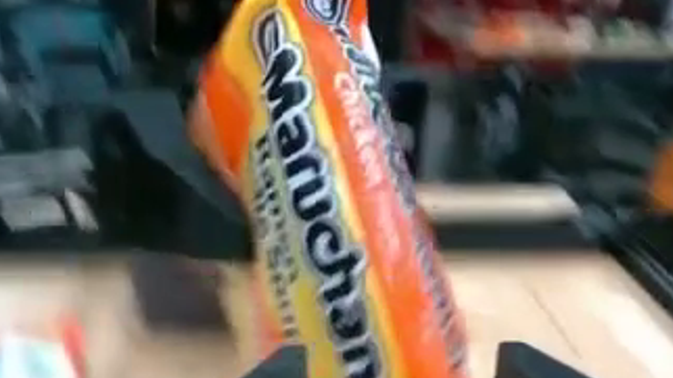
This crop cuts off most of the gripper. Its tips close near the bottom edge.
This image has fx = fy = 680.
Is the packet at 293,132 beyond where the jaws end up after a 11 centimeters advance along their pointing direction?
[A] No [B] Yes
[A] No
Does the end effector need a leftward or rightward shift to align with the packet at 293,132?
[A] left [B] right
[A] left
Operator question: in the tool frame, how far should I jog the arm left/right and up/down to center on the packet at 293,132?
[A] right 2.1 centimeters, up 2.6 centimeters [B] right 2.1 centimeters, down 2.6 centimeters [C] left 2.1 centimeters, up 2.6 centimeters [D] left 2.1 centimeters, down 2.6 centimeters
[C] left 2.1 centimeters, up 2.6 centimeters
